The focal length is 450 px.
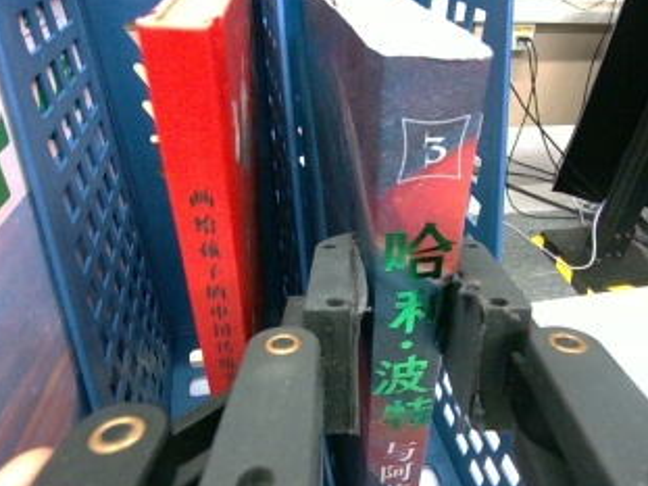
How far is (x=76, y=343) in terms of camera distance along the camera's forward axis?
0.546ft

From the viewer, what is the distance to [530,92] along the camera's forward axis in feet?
4.851

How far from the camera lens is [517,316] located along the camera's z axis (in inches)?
2.86

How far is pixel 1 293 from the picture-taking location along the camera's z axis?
0.133m

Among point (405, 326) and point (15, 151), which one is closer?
point (405, 326)

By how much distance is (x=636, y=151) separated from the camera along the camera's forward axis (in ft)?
4.036

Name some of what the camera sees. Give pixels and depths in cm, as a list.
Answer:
- blue lattice divider [84,199]: 19.0 cm
- dark red book [409,249]: 8.2 cm

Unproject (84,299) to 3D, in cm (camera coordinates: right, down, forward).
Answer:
(-8.9, 2.1, 17.6)

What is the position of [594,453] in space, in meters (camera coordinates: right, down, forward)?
(0.030, 0.024, 0.048)

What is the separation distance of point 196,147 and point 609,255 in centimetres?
164.2

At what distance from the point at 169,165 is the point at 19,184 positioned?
91 mm

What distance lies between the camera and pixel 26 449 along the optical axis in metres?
0.141

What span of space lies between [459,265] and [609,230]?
155.7 cm

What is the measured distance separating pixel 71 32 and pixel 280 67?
99mm

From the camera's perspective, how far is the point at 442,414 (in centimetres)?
26.8

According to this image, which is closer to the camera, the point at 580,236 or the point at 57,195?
the point at 57,195

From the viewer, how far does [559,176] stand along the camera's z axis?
4.778ft

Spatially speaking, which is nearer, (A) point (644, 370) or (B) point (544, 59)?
(A) point (644, 370)
